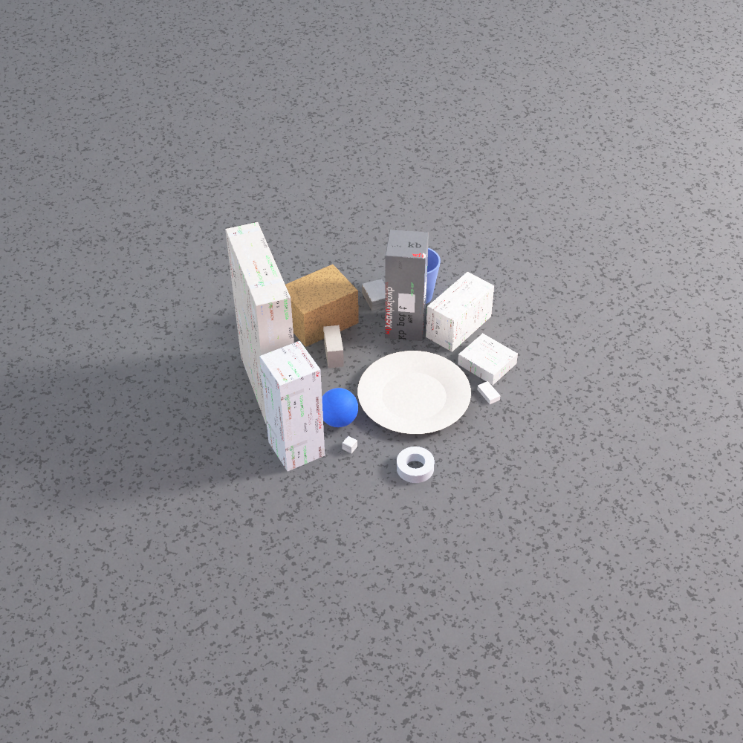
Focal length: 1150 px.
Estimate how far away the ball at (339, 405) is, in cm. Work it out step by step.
Physical size ≈ 6.5 cm
Opposite edges: (339, 388), (339, 426)
Size in the image = 426 - 388 = 38 px
Depth = focal length · physical size / size in the image = 1150 · 6.5 / 38 = 196.7 cm
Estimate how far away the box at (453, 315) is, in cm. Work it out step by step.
Physical size ≈ 14.7 cm
Opposite edges: (429, 338), (489, 283)
Size in the image = √((489 - 429)² + (338 - 283)²) = 81 px
Depth = focal length · physical size / size in the image = 1150 · 14.7 / 81 = 208.7 cm
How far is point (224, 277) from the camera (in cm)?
221.9
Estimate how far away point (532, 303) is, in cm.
216.5
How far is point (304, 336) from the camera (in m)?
2.070
